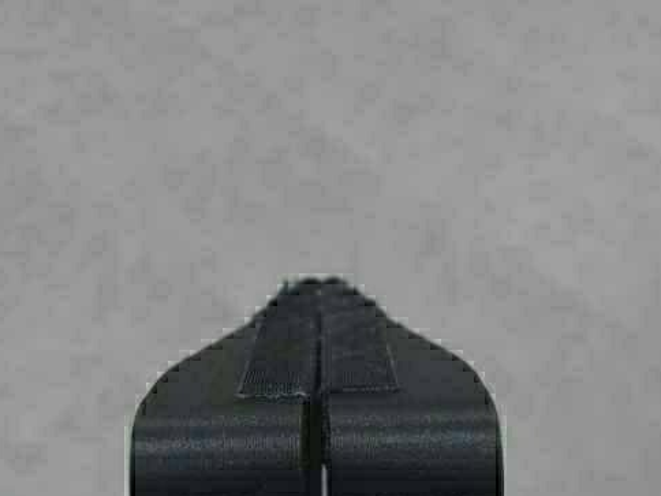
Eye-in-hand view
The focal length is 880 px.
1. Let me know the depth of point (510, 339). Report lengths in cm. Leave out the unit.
108.8
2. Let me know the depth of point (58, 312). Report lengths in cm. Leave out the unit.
109.7
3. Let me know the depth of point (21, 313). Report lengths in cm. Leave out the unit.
109.3
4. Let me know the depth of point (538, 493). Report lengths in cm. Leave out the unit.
98.0
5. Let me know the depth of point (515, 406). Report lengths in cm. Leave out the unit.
103.8
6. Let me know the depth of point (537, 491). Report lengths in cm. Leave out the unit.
98.1
